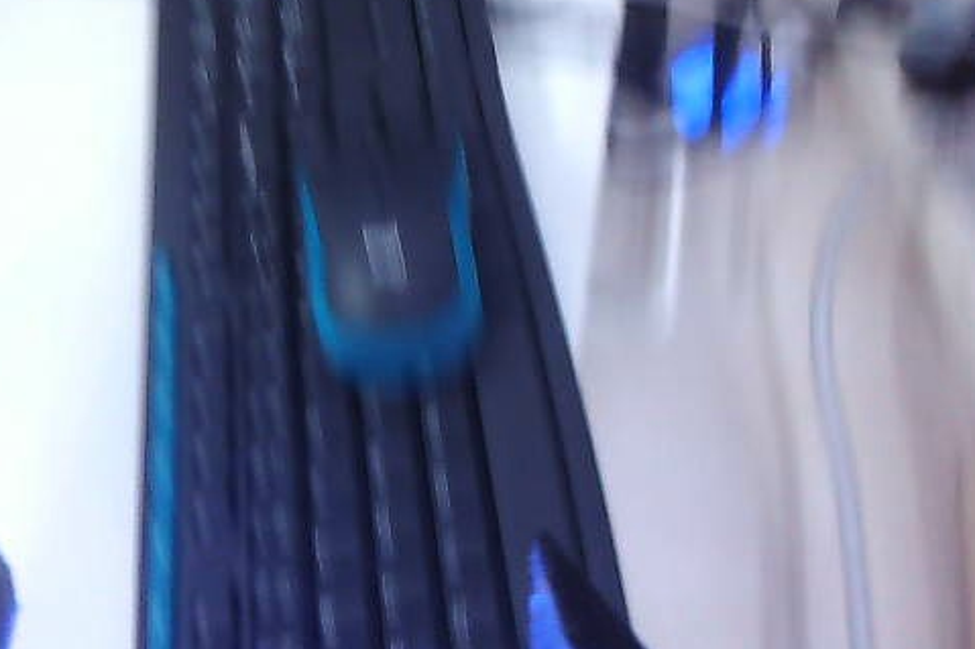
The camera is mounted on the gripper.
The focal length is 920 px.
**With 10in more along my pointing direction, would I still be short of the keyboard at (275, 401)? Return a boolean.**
false

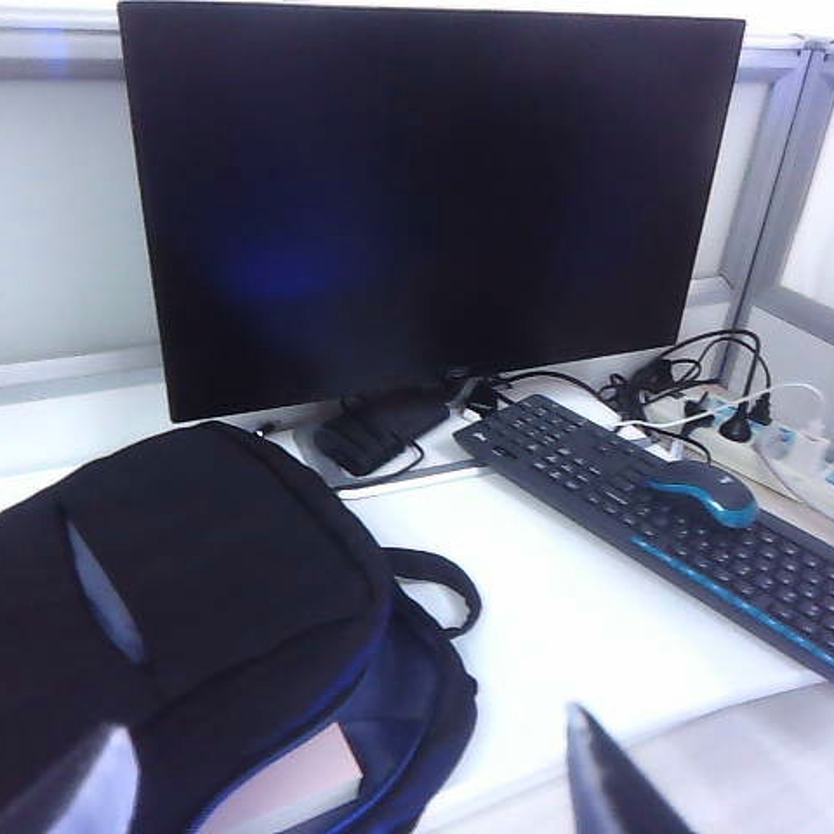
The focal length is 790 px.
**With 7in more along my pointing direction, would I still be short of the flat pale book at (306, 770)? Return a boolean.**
true

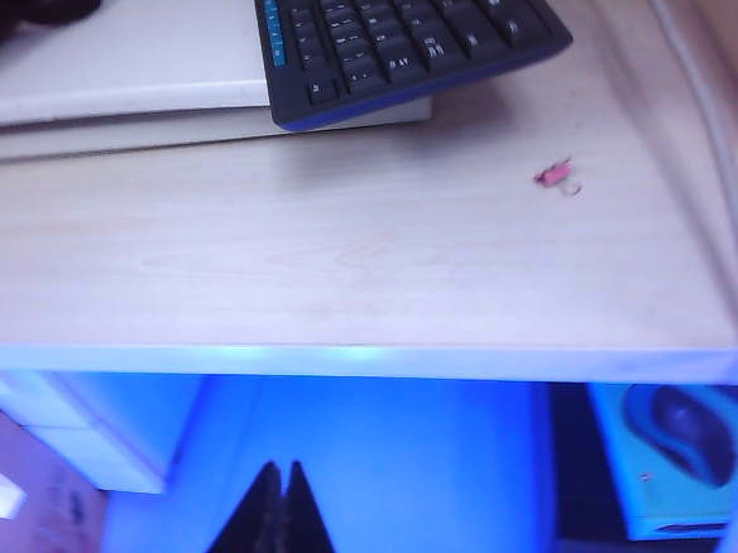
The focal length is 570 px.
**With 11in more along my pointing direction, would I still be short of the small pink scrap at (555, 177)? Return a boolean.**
false

